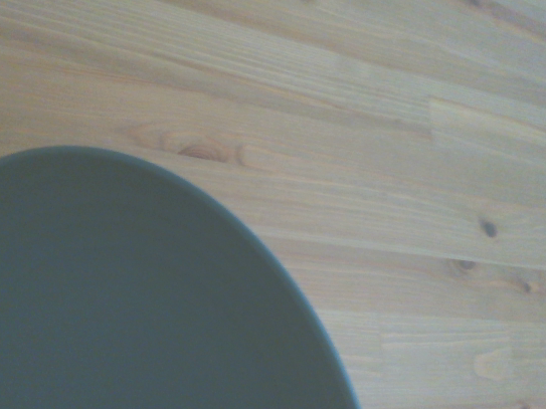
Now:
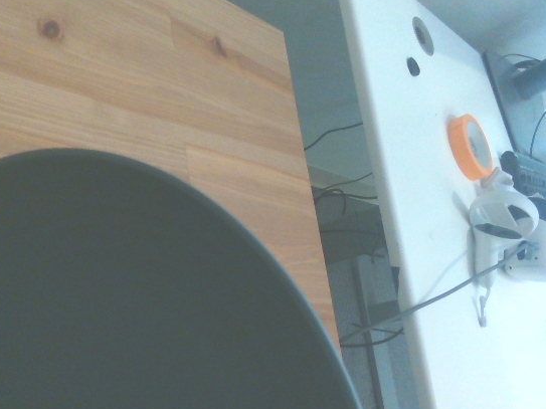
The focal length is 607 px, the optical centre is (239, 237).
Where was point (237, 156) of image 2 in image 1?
[486, 110]
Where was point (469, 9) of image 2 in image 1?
out of view
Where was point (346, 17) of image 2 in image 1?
out of view
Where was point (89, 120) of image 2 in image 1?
[334, 73]
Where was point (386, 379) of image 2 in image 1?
out of view
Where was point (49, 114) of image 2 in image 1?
[298, 68]
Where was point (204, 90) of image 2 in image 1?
[452, 42]
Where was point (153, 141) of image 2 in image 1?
[395, 94]
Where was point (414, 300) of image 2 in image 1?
out of view
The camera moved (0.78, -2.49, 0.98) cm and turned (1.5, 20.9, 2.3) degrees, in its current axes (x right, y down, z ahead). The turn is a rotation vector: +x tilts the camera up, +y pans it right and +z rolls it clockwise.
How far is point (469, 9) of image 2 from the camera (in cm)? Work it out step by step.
In image 1: out of view, so can't triangulate
Estimated depth: about 121.1 cm
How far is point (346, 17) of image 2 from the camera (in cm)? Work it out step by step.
In image 1: out of view, so can't triangulate
Estimated depth: about 83.9 cm
